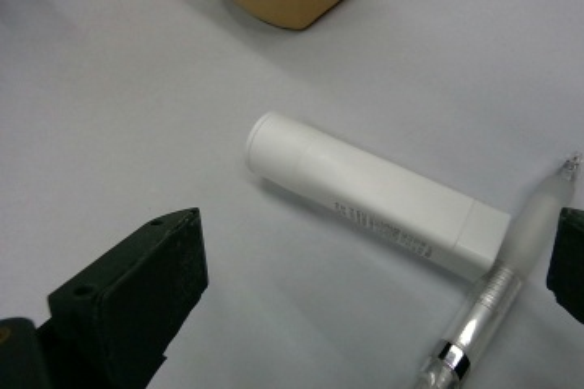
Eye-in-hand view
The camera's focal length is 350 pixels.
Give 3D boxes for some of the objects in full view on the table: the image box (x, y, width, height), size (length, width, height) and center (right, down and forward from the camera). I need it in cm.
1. white cylindrical tube: [247, 113, 262, 167]; [8.5, 2.1, 2.3]; [2.5, 0.1, 11.5] cm

